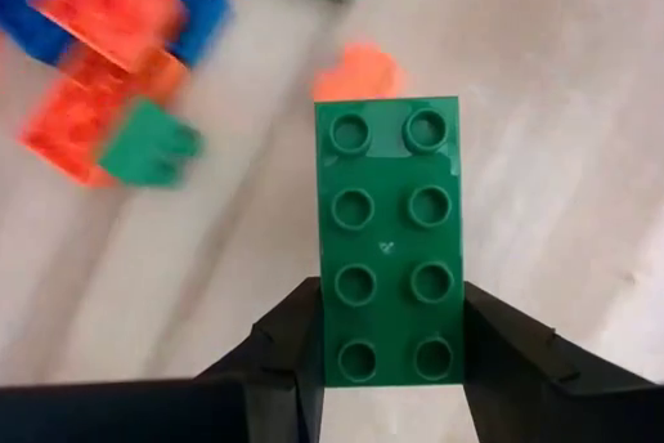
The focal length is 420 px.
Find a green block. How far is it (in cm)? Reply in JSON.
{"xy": [387, 156], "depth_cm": 9.1}
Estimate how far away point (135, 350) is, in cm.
19.5
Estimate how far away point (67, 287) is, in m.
0.19
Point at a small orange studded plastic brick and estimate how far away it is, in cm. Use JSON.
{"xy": [64, 134], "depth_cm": 16.6}
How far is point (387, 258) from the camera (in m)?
0.09
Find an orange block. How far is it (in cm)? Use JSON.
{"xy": [125, 22], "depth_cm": 14.7}
